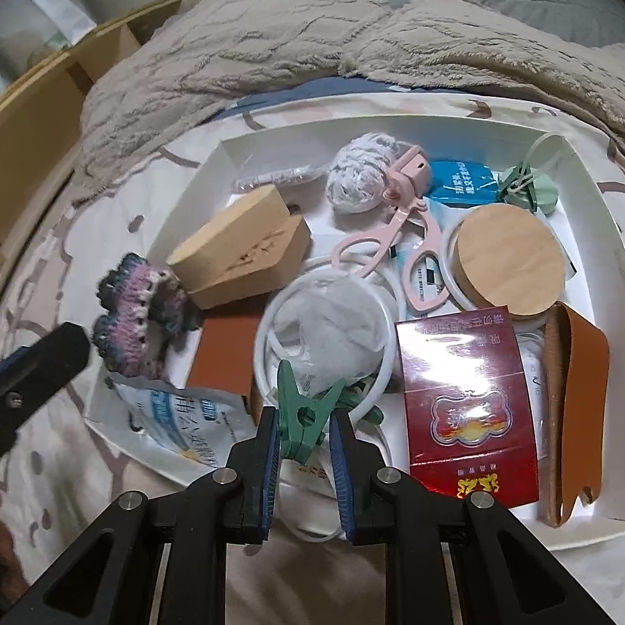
Input: Moving a pointer leftward across the image, is the wooden block located at x=270, y=265 reached after the round wooden lid located at x=509, y=256?
Output: Yes
Input: At a constant speed, which of the wooden block located at x=270, y=265 or the red cigarette pack located at x=468, y=408 would the camera reach later if heading straight for it?
Output: The wooden block
Input: Exchanging the green clothespin located at x=303, y=417 with the red cigarette pack located at x=468, y=408, does the green clothespin located at x=303, y=417 travel toward the image's right or left side?
Output: Right
Input: Pushed sideways the short way to the frame's border, which border does the round wooden lid located at x=509, y=256 hit, left or right?
Output: Right
